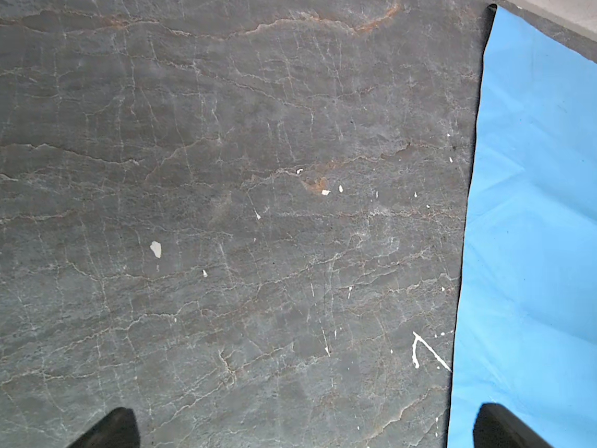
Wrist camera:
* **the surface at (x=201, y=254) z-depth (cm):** 24
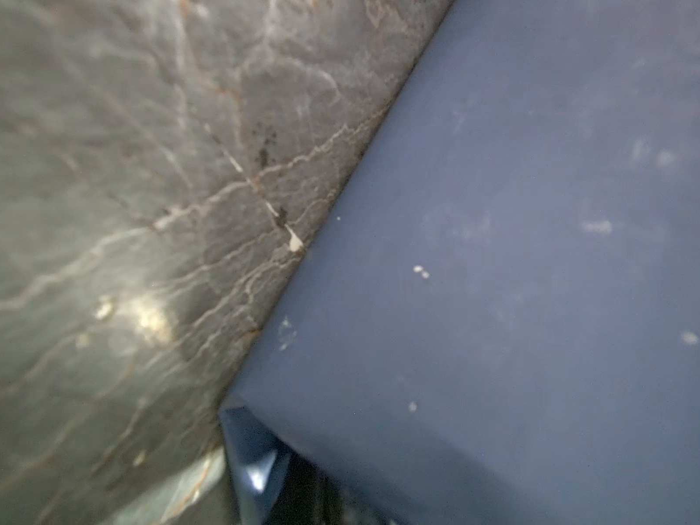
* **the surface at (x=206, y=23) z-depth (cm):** 4
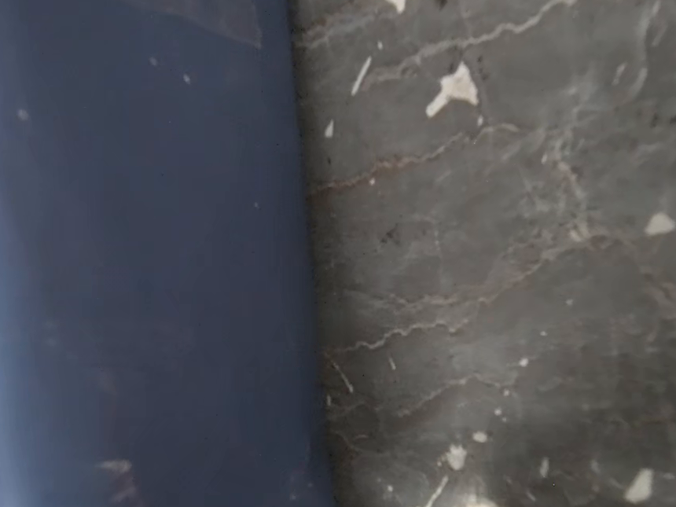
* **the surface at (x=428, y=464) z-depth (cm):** 12
